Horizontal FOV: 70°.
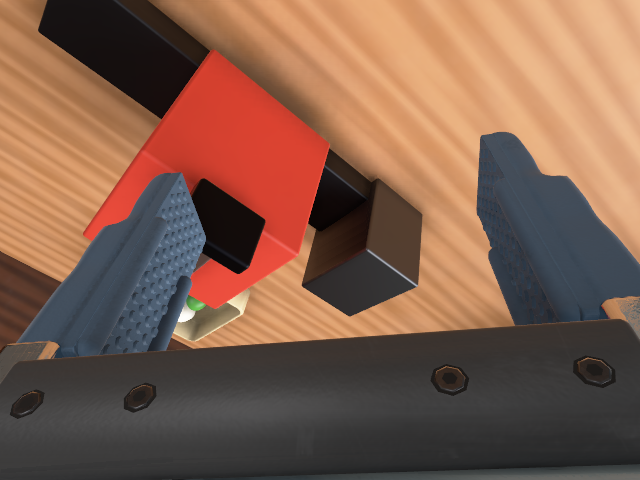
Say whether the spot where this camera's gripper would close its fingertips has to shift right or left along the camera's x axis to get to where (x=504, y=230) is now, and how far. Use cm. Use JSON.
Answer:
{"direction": "right", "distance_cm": 4.6}

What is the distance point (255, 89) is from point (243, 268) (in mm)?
122

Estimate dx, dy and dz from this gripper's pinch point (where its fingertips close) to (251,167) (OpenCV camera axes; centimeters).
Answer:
(-3.9, -2.1, 8.6)

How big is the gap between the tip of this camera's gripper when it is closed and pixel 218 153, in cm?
9.6

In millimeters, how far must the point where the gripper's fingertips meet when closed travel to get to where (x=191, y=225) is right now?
48

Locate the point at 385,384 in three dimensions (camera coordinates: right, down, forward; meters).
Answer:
(0.009, 0.019, 0.061)

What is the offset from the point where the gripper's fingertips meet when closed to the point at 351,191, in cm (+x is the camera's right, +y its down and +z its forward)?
(1.9, -1.8, 17.0)

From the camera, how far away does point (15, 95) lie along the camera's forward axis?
0.34m

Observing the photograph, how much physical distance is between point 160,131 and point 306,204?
85 mm

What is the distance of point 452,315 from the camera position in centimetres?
44.8

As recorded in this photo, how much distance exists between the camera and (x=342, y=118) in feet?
0.99

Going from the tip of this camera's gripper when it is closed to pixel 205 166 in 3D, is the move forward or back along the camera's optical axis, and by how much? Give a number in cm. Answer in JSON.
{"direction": "forward", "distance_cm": 6.6}

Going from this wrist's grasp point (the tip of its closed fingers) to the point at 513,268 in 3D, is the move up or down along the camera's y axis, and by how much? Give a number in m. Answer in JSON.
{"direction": "down", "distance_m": 0.023}

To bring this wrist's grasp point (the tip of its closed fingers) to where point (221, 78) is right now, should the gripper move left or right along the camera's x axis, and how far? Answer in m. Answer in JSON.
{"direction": "left", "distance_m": 0.058}

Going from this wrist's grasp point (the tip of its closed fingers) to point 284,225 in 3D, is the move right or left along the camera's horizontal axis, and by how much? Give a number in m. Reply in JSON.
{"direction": "left", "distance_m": 0.022}

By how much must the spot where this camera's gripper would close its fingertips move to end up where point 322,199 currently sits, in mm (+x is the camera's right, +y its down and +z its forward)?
(-2, -13, 181)

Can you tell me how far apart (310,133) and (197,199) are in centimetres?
11.2

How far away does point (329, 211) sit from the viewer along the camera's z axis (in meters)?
0.34

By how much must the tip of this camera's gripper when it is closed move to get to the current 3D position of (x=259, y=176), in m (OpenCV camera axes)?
(-0.035, -0.017, 0.087)

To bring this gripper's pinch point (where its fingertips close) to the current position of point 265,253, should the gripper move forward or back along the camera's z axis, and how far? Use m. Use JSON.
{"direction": "forward", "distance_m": 0.085}
